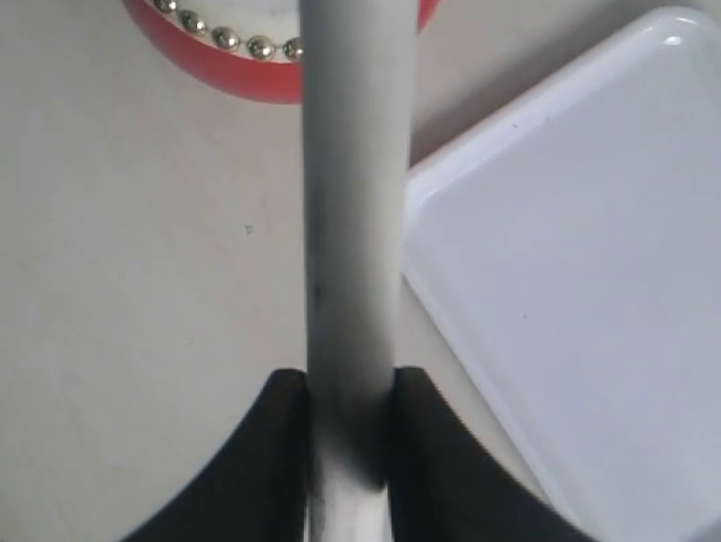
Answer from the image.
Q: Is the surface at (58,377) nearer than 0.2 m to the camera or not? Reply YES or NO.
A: NO
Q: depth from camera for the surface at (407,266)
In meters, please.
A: 0.329
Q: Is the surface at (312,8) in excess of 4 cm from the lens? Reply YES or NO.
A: YES
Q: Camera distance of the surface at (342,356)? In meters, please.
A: 0.098
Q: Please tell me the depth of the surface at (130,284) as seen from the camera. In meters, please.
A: 0.326
